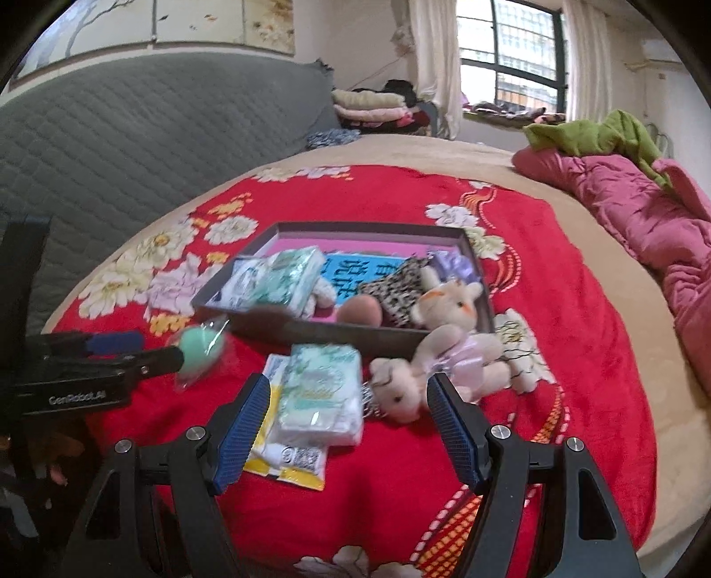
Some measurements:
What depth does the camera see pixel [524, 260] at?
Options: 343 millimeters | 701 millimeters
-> 343 millimeters
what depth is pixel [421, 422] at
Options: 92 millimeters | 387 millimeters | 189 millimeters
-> 189 millimeters
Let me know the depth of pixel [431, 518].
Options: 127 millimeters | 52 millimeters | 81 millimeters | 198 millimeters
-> 127 millimeters
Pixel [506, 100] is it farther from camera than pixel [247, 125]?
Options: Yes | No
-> Yes
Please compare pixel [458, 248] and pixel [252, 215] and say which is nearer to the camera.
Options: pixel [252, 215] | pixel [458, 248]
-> pixel [458, 248]
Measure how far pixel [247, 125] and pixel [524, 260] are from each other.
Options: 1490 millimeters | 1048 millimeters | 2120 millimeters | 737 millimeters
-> 1048 millimeters
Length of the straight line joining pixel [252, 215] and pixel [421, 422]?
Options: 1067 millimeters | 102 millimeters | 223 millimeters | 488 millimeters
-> 488 millimeters
